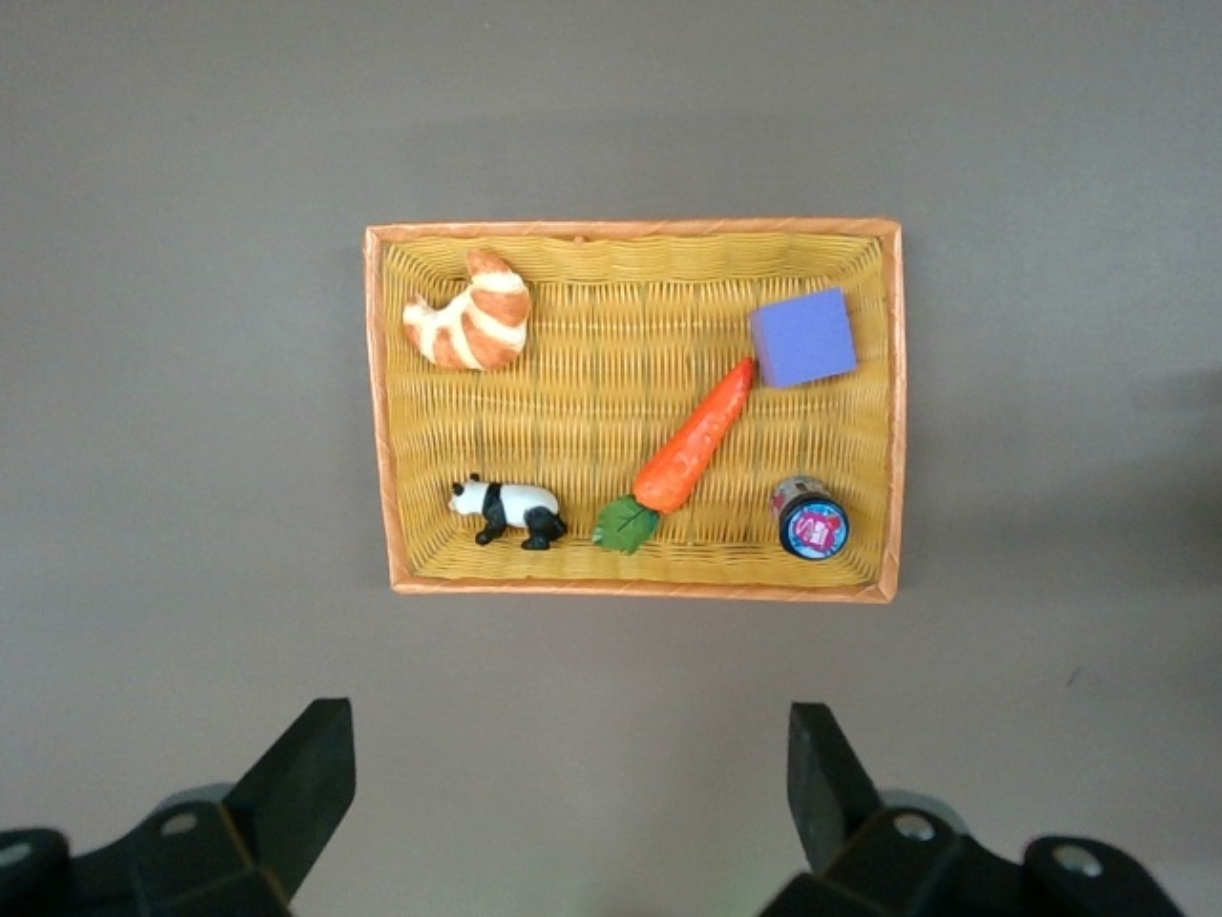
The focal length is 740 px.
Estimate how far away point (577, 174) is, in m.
0.599
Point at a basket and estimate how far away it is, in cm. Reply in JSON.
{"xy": [642, 304], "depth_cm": 60.6}
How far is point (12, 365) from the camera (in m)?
0.654
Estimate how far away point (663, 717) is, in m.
0.660
